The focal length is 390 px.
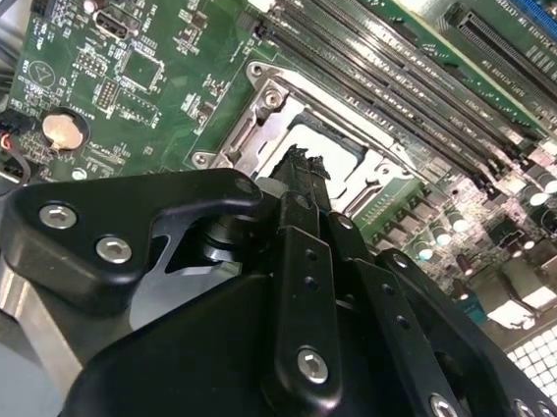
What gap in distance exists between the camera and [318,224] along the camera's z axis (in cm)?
11.6

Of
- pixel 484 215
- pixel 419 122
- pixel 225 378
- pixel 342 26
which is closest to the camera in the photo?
pixel 225 378

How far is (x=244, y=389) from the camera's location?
0.203ft

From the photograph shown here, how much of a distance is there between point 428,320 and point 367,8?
12.3 centimetres

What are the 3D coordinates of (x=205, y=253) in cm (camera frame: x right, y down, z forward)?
(-2.0, 1.2, 10.8)

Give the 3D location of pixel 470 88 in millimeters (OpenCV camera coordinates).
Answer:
(86, -54, 175)

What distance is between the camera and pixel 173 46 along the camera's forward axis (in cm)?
17.2

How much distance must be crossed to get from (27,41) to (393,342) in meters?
0.20

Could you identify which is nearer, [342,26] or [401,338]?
[401,338]

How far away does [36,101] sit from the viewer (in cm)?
18.9

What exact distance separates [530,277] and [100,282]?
9.32 inches

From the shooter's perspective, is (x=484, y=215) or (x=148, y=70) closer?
(x=148, y=70)

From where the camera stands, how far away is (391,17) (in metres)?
0.15

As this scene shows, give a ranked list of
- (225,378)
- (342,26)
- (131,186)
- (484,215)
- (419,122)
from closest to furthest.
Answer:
(225,378) < (131,186) < (342,26) < (419,122) < (484,215)

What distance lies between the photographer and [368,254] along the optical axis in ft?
0.38

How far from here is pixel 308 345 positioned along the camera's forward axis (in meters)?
0.07

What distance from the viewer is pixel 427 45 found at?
15.3cm

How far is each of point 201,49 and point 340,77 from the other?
0.06 meters

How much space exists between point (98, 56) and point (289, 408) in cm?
17.5

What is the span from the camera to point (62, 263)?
0.07m

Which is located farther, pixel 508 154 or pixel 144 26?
pixel 508 154

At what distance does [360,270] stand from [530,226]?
7.06 inches

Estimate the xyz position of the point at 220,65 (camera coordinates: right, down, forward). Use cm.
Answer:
(-2.7, -6.6, 17.7)
